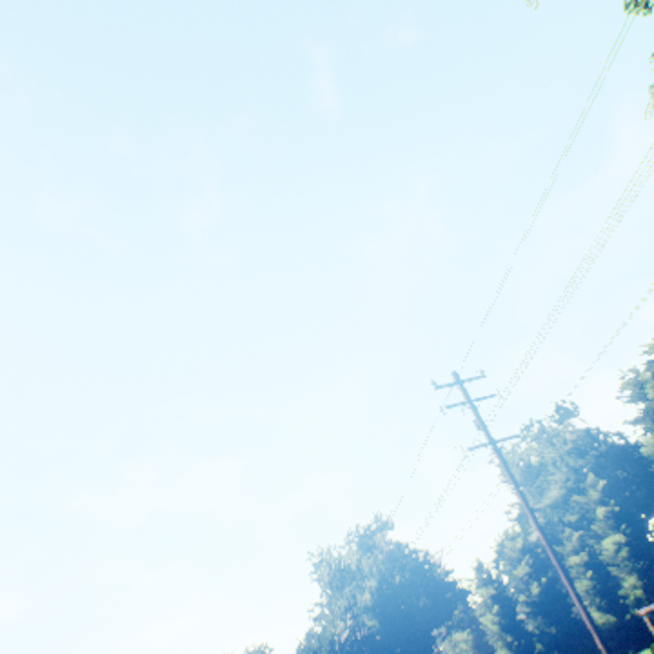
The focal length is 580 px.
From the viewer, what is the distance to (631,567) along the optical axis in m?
48.9

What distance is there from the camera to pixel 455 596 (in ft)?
232

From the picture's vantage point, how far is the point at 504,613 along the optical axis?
46.1 metres

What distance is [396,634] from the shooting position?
58388 mm

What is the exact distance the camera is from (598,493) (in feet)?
178

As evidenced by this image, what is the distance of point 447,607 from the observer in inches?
2734

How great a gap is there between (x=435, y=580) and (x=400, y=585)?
5332 mm

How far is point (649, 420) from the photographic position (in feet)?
181

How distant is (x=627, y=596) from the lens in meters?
48.3

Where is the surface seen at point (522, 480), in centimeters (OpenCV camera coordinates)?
(2534, 2032, 7257)

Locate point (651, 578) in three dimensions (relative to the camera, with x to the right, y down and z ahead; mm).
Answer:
(28885, 22613, 48579)

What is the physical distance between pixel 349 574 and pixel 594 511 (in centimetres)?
2641

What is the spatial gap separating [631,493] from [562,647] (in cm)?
2583

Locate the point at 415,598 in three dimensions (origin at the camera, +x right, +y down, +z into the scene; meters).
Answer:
(9.94, 30.70, 61.29)

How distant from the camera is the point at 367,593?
185 ft

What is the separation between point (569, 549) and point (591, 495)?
6.23m
